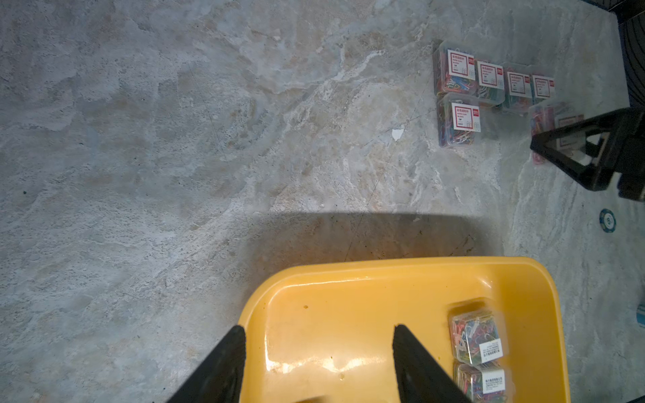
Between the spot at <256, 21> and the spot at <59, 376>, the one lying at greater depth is the spot at <256, 21>.
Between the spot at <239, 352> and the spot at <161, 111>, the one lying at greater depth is the spot at <161, 111>.
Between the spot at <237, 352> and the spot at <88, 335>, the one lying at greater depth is the spot at <88, 335>.
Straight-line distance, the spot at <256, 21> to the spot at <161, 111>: 15 cm.
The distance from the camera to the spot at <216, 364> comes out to 7 cm.
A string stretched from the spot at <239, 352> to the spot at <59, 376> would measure 23 cm.
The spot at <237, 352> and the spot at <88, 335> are 22 cm apart.
